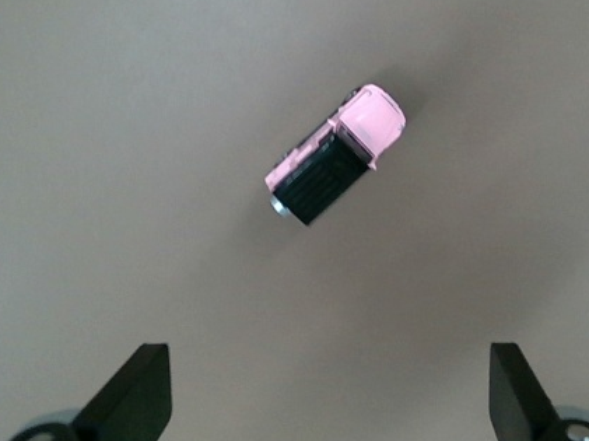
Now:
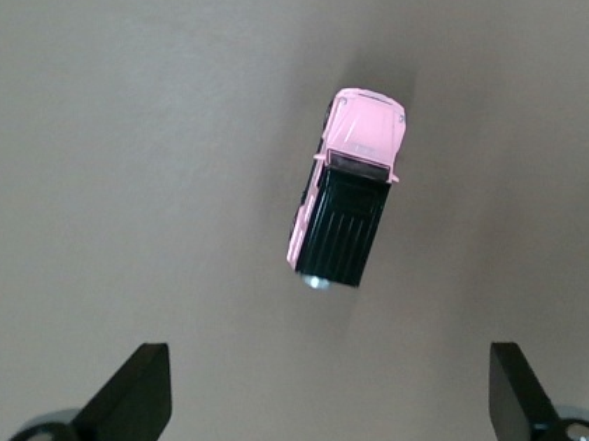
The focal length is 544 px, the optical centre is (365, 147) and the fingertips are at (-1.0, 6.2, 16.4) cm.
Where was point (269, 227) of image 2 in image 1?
[262, 150]
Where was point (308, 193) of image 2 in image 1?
[307, 142]
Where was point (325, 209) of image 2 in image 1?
[315, 160]
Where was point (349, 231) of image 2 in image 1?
[323, 184]
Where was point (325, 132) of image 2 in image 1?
[343, 107]
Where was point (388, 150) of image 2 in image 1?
[379, 144]
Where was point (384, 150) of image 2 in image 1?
[376, 142]
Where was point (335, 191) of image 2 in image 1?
[330, 152]
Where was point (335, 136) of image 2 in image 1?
[349, 114]
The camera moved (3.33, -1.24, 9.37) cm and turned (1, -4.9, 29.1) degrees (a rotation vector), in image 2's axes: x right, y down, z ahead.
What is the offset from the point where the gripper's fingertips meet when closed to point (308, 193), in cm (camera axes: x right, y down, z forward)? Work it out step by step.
Same point in image 1: (307, 142)
Lens distortion: small
Corrected for the turn = (307, 142) rotated by (-1, 4.9, -29.1) degrees = (359, 168)
Shift in x = 359 - 308 = 51 px
Pixels from centre = 359 - 365 = -6 px
Depth = (focal length * move right - pixels from centre * move ahead) / shift = (544 * 3.33 - (-6) * 9.37) / 51 = (1811.52 - (-56.22)) / 51 = 1867.74 / 51 = 36.6 cm
Right of the camera = (x - centre x) * depth / focal length = (308 - 365) * 36.6 / 544 = -3.8 cm
Down from the camera = (y - centre y) * depth / focal length = (193 - 147) * 36.6 / 544 = 3.1 cm
From the fingertips = (right, down, depth) - fingertips = (-3.8, 3.1, 36.6) - (-1.0, 6.2, 16.4) = (-2.8, -3.1, 20.2) cm
Between the fingers? no
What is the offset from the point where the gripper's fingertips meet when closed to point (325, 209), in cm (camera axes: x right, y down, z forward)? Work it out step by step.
Same point in image 1: (315, 160)
Lens distortion: small
Corrected for the turn = (315, 160) rotated by (-1, 4.9, -29.1) degrees = (375, 180)
Shift in x = 375 - 325 = 50 px
Pixels from centre = 375 - 365 = 10 px
Depth = (focal length * move right - pixels from centre * move ahead) / shift = (544 * 3.33 - 10 * 9.37) / 50 = (1811.52 - 93.7) / 50 = 1717.82 / 50 = 34.4 cm
Right of the camera = (x - centre x) * depth / focal length = (325 - 365) * 34.4 / 544 = -2.5 cm
Down from the camera = (y - centre y) * depth / focal length = (209 - 147) * 34.4 / 544 = 3.9 cm
From the fingertips = (right, down, depth) - fingertips = (-2.5, 3.9, 34.4) - (-1.0, 6.2, 16.4) = (-1.5, -2.3, 18.0) cm
Between the fingers? no
